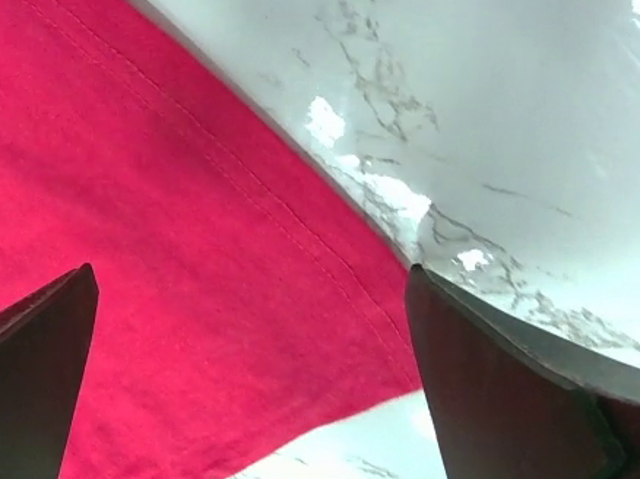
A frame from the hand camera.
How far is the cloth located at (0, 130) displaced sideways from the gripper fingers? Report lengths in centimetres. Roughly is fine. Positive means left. 8
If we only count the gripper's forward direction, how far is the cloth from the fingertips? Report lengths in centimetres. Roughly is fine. 6
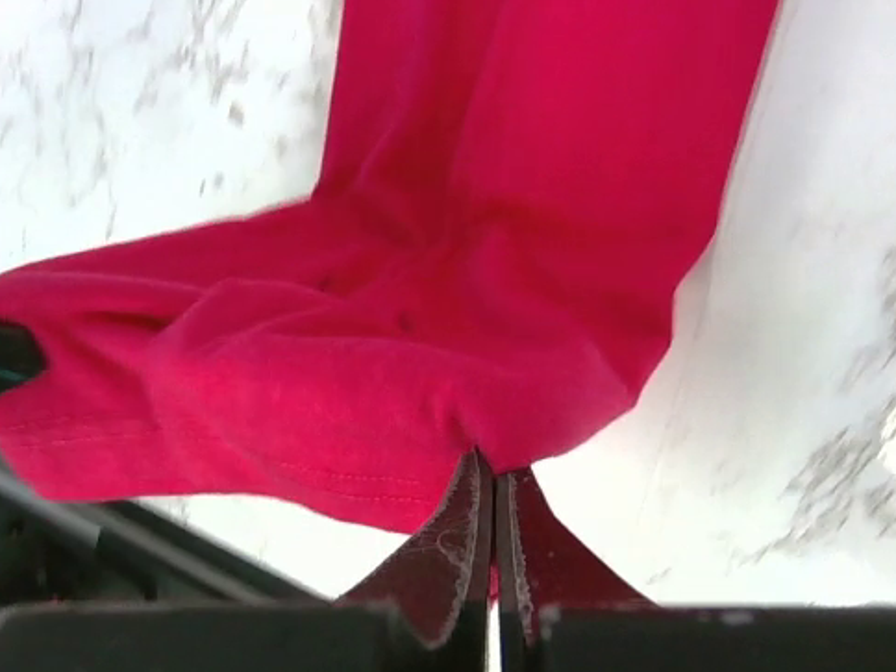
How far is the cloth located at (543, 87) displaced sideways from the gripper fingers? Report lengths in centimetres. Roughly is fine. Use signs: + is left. -2
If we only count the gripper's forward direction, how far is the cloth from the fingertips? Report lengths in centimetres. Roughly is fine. 18
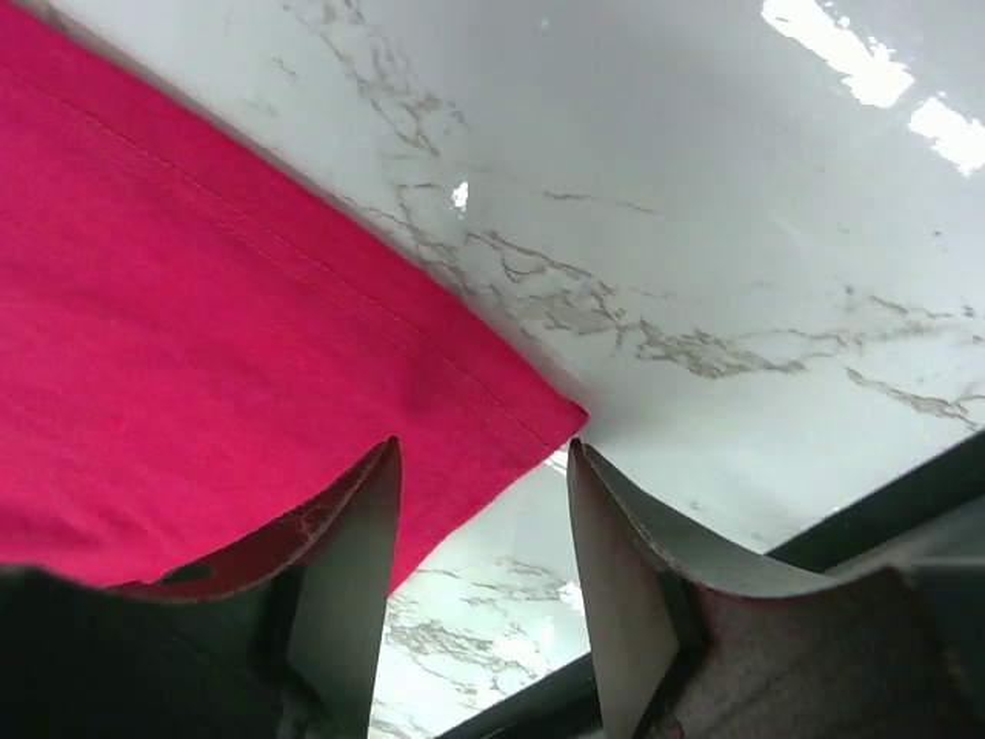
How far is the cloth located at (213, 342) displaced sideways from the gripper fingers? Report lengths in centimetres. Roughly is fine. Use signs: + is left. 7
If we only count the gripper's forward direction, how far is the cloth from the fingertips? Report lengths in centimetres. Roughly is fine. 3
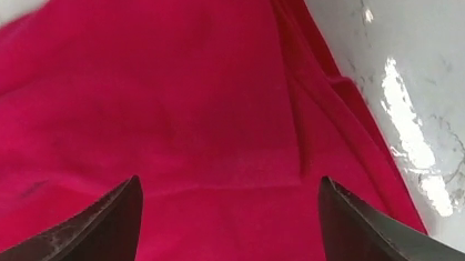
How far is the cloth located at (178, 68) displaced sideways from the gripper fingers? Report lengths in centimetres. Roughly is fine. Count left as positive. 2
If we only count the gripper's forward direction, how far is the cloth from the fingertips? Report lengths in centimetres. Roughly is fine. 5
